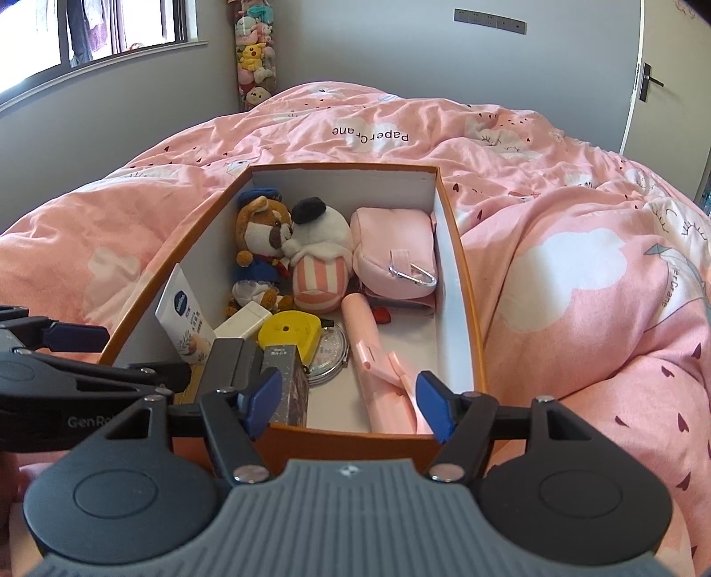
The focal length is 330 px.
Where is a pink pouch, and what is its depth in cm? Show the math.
Pixel: (391, 248)
Opposite edges: (353, 255), (433, 250)
Apparent span = √((433 − 353)² + (255 − 250)²) = 80 px
Physical span ≈ 7.9 cm
Depth = focal length × physical span ÷ apparent span = 330 × 7.9 ÷ 80 = 32.6 cm
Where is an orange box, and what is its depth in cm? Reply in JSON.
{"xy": [462, 284], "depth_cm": 20.9}
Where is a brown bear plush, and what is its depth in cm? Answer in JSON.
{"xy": [260, 248], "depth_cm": 31.5}
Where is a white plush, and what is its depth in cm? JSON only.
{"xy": [318, 262], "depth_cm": 31.2}
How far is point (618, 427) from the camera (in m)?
0.142
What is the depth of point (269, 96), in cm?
194.5
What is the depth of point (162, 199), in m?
0.427
